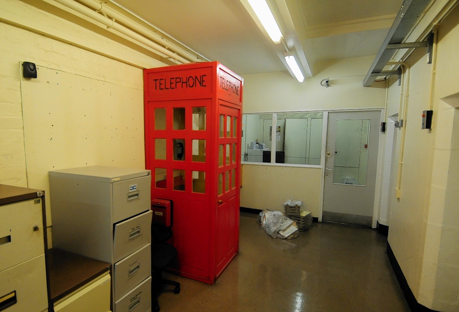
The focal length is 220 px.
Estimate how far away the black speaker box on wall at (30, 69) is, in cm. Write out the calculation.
Edge pixels: (29, 61), (29, 78)
Real span ≈ 12.7 cm
Span in pixels = 78 - 61 = 17 px
Depth = focal length · real span / span in pixels = 220 · 12.7 / 17 = 164.4 cm
